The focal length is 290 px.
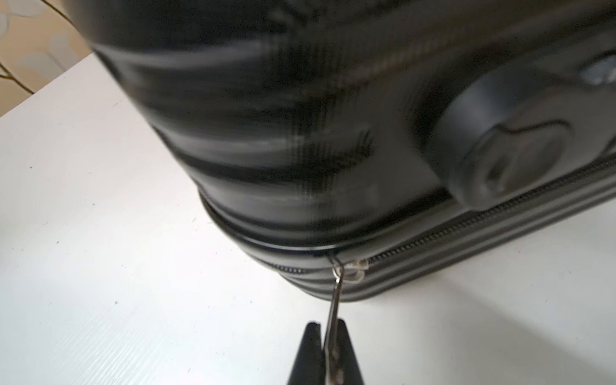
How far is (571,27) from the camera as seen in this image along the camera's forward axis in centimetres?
6.3

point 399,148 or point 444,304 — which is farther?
point 444,304

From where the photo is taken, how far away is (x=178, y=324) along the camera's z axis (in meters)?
0.223

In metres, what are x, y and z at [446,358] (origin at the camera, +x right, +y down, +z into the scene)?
(0.082, 0.091, 0.173)

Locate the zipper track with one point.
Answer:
(449,228)

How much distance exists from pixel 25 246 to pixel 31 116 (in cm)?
26.9

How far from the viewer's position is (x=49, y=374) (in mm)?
229

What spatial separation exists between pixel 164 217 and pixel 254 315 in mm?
135

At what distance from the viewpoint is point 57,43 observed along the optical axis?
0.544 meters

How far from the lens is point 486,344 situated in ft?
0.562

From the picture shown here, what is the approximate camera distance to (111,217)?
0.978 ft

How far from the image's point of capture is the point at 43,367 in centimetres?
23.3

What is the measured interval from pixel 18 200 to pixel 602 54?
1.657ft

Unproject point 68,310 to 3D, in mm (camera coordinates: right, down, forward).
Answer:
(-203, 93, 253)

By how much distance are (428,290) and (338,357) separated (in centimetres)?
13.6

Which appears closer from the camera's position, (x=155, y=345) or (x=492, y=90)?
(x=492, y=90)

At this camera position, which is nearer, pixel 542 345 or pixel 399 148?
pixel 399 148

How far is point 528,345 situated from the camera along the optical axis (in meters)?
0.166
